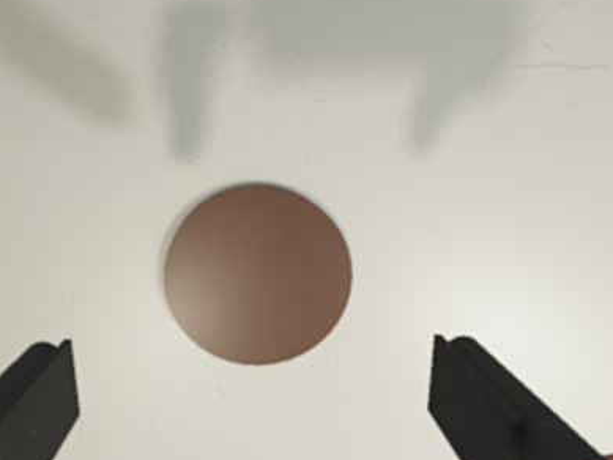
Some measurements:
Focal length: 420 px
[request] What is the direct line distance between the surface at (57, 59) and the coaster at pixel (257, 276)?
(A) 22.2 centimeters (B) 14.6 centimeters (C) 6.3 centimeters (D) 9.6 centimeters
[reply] (B) 14.6 centimeters
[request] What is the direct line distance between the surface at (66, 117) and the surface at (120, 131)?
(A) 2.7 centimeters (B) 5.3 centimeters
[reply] (A) 2.7 centimeters
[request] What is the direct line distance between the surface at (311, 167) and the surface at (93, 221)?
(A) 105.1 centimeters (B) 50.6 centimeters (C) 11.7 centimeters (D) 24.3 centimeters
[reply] (C) 11.7 centimeters
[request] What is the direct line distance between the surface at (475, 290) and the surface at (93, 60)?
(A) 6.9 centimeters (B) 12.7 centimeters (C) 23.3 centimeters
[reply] (C) 23.3 centimeters
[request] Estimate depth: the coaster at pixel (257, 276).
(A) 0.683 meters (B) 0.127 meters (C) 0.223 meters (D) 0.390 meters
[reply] (C) 0.223 meters
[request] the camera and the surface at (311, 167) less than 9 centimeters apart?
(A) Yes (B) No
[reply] (B) No
